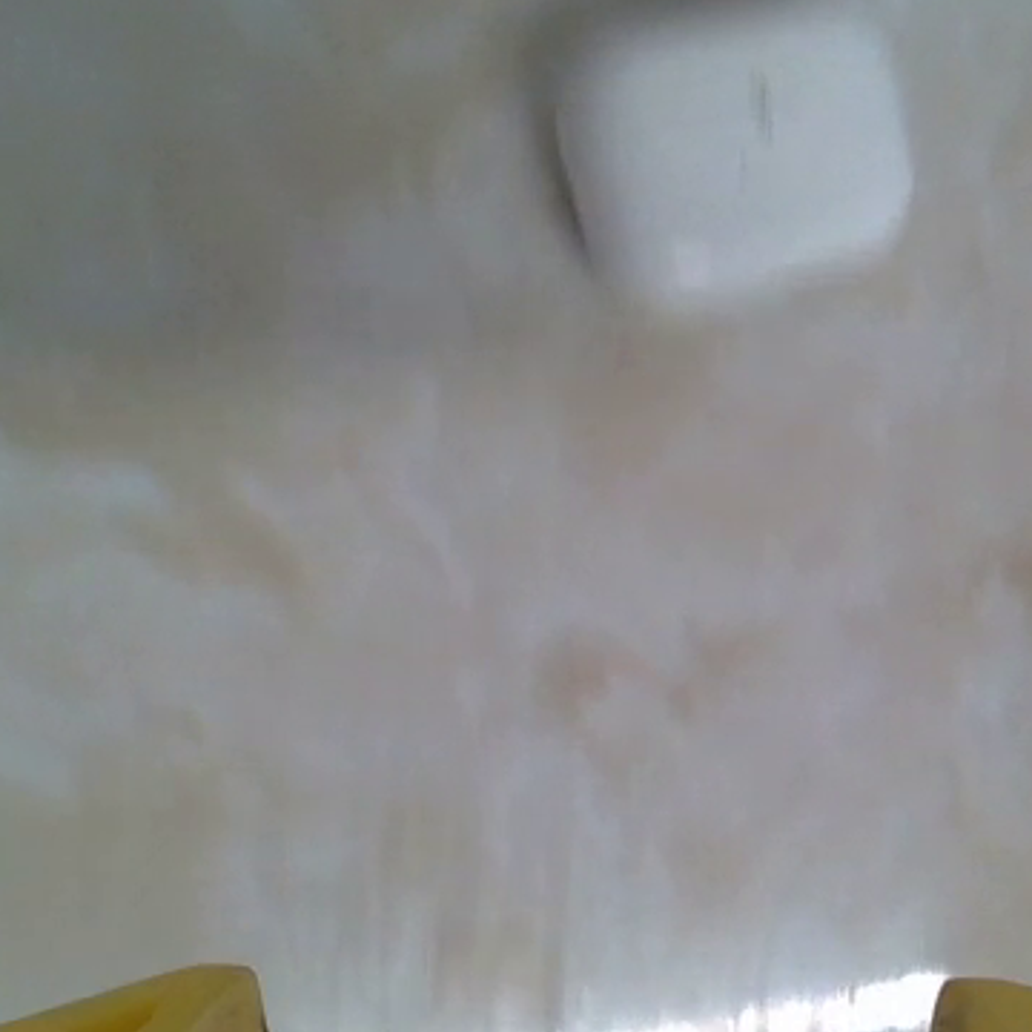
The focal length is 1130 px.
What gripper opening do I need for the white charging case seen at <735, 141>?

0.058 meters

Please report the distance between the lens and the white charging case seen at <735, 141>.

0.178 meters

